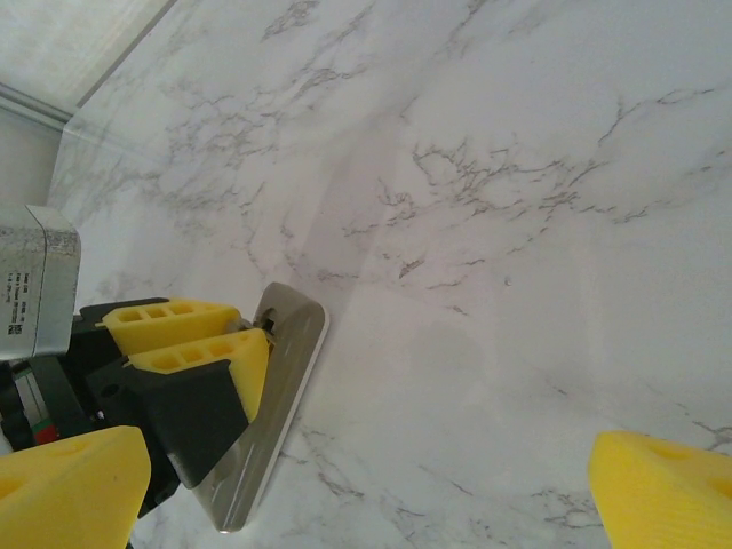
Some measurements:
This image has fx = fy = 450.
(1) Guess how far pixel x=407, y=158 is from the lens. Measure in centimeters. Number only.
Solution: 23.0
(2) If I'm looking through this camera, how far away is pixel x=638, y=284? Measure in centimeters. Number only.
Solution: 15.0
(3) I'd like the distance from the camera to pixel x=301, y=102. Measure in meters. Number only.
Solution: 0.304
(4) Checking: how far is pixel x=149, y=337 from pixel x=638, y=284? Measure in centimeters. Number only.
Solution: 19.9
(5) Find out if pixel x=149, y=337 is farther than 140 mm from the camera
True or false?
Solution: True
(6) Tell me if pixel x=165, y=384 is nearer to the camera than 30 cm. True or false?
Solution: True
